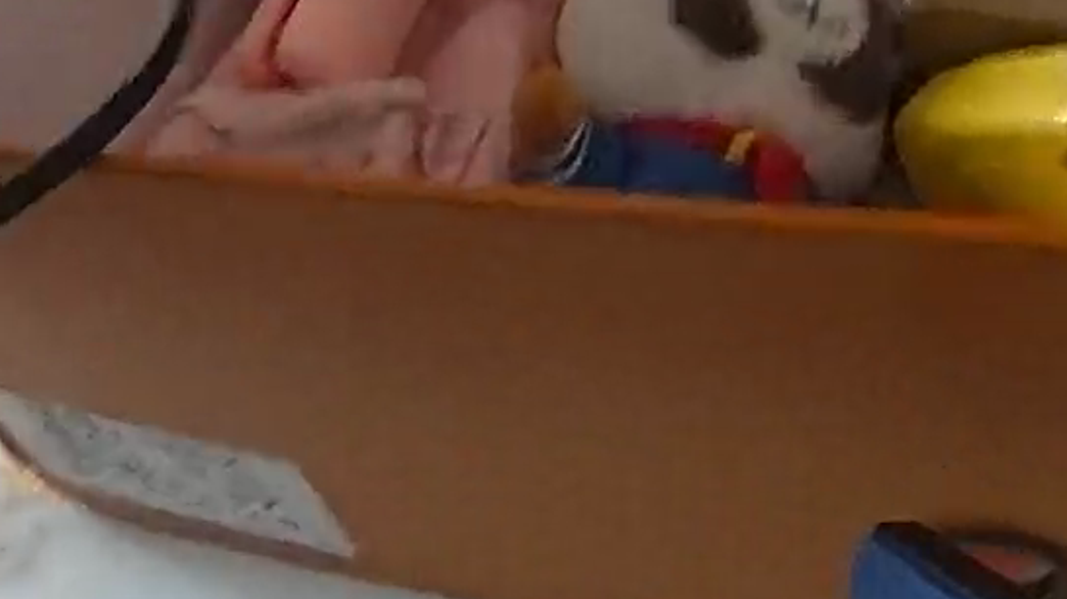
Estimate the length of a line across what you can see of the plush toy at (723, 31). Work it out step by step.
Actual size ≈ 5.7 cm
Endpoints: (557, 19), (899, 44)
Apparent size = √((899 − 557)² + (44 − 19)²) = 343 px
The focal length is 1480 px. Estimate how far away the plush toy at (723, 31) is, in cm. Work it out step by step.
Distance = focal length × actual size / apparent size = 1480 × 5.7 / 343 = 24.6 cm
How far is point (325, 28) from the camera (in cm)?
27.2
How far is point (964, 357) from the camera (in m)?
0.134
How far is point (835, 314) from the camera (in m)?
0.136
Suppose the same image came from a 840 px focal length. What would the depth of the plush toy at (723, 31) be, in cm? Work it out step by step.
Distance = focal length × actual size / apparent size = 840 × 5.7 / 343 = 14.0 cm
